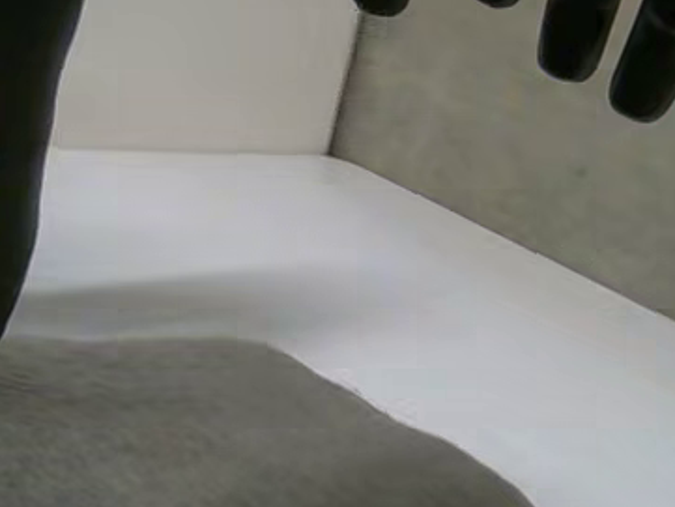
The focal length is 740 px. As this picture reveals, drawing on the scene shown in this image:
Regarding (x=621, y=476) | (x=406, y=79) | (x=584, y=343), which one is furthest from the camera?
(x=406, y=79)

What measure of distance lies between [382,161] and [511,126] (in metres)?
0.200

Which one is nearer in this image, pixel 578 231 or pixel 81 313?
pixel 81 313

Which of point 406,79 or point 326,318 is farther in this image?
point 406,79

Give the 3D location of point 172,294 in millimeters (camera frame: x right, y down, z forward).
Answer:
(-114, 29, 515)

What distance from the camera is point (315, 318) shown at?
52.6cm

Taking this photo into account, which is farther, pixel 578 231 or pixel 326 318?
pixel 578 231

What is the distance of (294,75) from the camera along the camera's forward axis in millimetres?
929

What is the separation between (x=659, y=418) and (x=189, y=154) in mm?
580

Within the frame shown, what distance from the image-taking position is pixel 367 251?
67.8 centimetres

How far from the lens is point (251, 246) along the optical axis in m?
0.627

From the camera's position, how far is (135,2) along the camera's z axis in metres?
0.757

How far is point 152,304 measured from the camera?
1.634 ft

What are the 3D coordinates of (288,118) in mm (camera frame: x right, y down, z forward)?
(-61, -172, 949)

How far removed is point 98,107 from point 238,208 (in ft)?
0.645

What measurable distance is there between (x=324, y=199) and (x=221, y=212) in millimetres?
154

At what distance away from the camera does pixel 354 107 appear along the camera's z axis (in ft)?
3.291

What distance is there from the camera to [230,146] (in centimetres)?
90.4

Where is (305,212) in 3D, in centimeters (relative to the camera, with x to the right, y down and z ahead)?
(-3.1, -4.1, 74.5)

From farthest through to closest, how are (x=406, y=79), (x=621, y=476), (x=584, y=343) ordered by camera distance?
(x=406, y=79) → (x=584, y=343) → (x=621, y=476)

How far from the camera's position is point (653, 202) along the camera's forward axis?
71.4 cm

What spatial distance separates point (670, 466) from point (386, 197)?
495mm

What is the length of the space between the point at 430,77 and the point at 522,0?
0.146m
